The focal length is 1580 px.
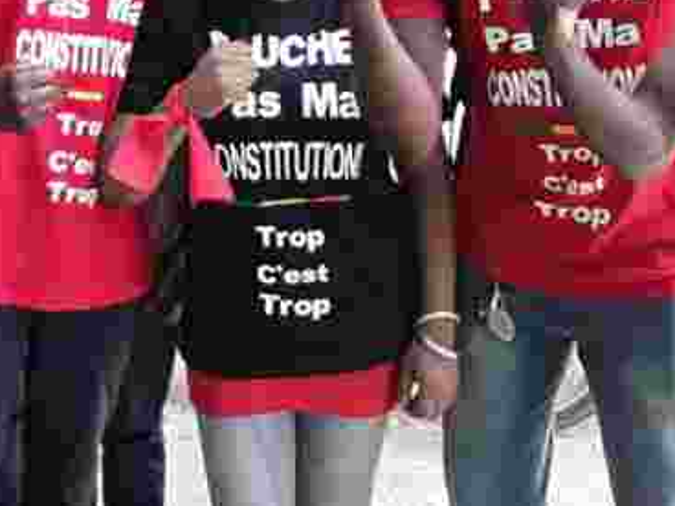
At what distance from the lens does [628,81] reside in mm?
2510

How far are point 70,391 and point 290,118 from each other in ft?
2.07

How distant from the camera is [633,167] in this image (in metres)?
2.35

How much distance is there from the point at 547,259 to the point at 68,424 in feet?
2.86

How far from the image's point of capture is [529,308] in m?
2.64

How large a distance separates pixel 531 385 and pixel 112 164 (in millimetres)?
803

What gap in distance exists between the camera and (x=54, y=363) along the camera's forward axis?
2670 millimetres

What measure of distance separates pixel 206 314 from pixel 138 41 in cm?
46

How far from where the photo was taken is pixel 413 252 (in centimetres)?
260

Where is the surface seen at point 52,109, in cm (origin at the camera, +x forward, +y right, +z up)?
(253, -46, 23)

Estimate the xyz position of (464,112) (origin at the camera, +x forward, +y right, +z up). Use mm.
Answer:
(2736, 219, 243)

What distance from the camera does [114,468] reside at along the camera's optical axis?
3.42 metres

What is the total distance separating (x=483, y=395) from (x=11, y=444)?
823mm

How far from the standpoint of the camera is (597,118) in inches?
90.7

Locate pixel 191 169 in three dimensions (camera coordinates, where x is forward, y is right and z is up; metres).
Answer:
(2.47, -0.23, 0.13)

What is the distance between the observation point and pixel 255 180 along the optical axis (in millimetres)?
2517

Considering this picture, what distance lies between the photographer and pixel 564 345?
2699mm

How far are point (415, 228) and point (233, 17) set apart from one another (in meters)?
0.45
